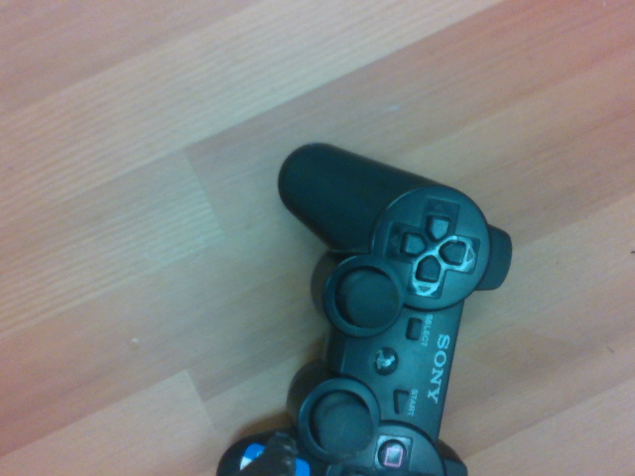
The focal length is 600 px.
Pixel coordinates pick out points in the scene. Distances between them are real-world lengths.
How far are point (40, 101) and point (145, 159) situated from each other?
4.6 cm

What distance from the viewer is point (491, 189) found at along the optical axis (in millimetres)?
252

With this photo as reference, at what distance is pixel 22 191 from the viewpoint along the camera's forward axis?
0.783 feet

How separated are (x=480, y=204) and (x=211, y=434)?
0.476ft

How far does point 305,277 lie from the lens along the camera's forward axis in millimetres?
249

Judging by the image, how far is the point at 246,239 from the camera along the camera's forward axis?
247mm

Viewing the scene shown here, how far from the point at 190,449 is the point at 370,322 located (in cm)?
10.0

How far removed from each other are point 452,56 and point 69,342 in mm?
193

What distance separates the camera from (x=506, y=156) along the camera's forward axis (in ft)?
0.82

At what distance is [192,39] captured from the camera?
24.4cm

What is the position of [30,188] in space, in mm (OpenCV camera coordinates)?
(-114, -17, 239)

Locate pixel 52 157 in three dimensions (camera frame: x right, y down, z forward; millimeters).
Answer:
(-105, -29, 240)

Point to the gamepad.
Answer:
[393, 327]

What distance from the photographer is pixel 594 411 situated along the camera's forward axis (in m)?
0.25

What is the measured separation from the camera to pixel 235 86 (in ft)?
0.81
